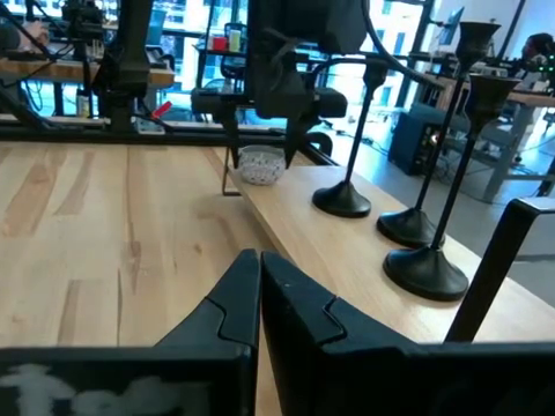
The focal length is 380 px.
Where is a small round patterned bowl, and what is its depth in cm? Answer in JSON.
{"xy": [260, 157], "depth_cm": 46.7}
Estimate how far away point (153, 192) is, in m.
0.54
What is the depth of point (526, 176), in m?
3.04
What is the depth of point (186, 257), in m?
0.40
